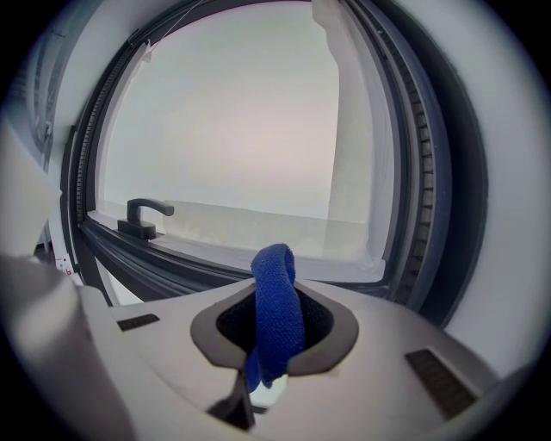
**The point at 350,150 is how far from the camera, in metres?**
0.130 metres

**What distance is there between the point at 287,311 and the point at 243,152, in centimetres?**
16.9 centimetres

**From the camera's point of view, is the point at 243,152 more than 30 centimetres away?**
nope

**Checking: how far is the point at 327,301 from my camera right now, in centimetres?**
6.2 centimetres

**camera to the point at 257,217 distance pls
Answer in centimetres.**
16.2 centimetres

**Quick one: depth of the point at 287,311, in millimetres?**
61 millimetres

